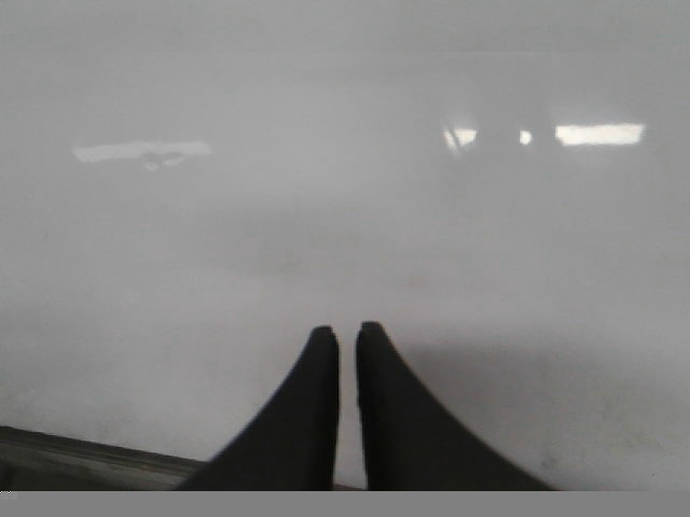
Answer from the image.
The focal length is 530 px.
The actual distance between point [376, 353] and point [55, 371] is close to 0.201 m.
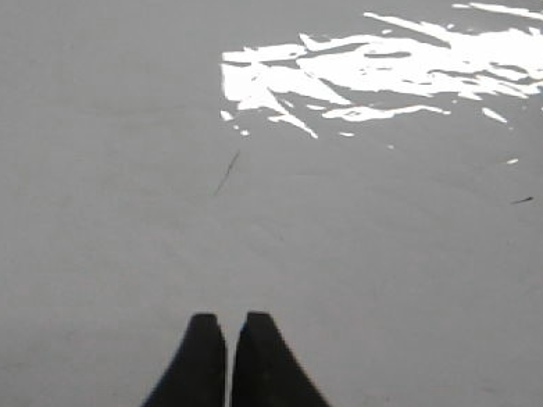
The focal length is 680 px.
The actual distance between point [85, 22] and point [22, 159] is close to 0.052 m.
